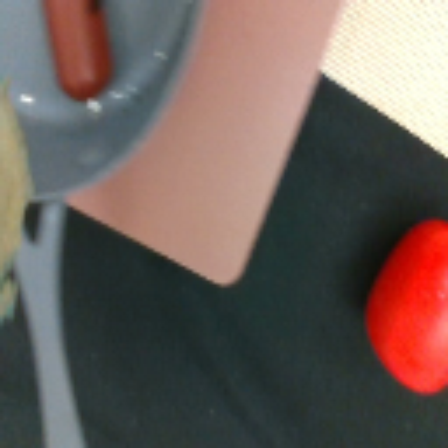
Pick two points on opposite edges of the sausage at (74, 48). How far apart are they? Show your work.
Real size: about 1.9 cm
Edges: (53, 53), (108, 42)
Size in pixels = sqrt((108 - 53)^2 + (53 - 42)^2) = 56 px
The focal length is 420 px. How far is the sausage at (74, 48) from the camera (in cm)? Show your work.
Distance from the camera = focal length * real size / size in pixels = 420 * 1.9 / 56 = 14.2 cm
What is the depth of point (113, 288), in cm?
23.2
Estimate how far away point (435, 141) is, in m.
0.22
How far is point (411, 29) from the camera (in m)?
0.20
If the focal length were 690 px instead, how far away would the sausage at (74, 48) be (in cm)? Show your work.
Distance from the camera = focal length * real size / size in pixels = 690 * 1.9 / 56 = 23.4 cm
